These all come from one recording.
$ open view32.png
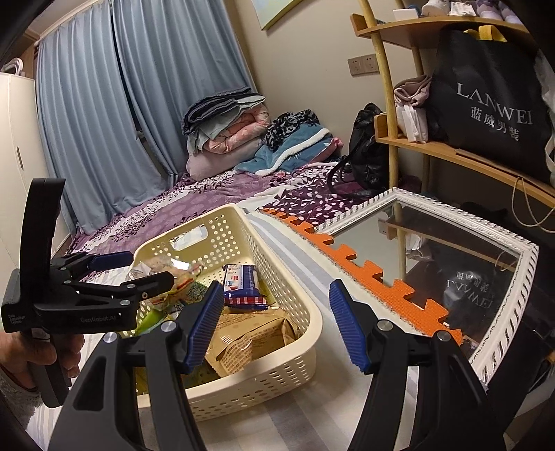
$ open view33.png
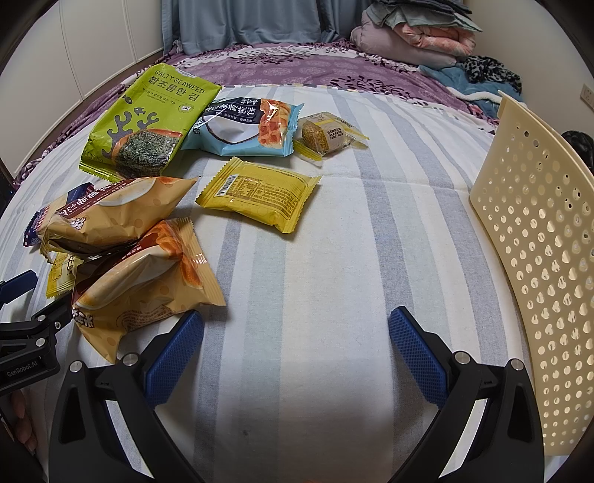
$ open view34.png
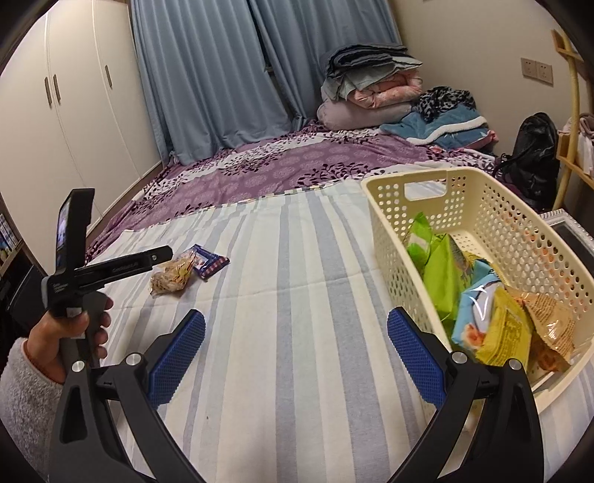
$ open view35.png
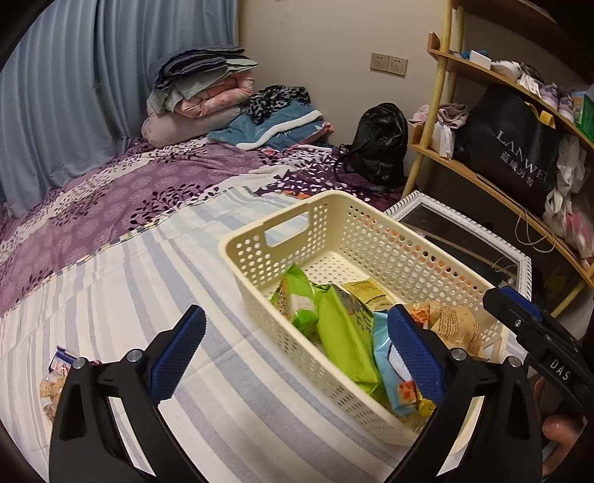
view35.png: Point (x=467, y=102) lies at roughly 51.4 centimeters from the camera.
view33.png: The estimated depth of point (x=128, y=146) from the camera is 12.9 centimeters.
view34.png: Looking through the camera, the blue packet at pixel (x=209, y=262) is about 35.2 centimeters away.
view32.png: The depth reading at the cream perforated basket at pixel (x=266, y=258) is 21.7 centimeters.
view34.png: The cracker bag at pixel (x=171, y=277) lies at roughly 31.9 centimeters from the camera.
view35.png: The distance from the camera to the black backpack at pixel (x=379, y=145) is 69.8 centimeters.
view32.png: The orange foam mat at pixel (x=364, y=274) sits 28.0 centimeters from the camera.
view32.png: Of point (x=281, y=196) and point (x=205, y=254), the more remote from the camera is point (x=281, y=196).
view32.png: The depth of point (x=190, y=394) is 9.5 centimeters.
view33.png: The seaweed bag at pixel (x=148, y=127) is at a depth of 14.4 centimeters.
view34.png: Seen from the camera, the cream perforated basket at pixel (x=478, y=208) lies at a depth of 25.1 centimeters.
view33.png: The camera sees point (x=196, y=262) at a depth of 11.1 centimeters.
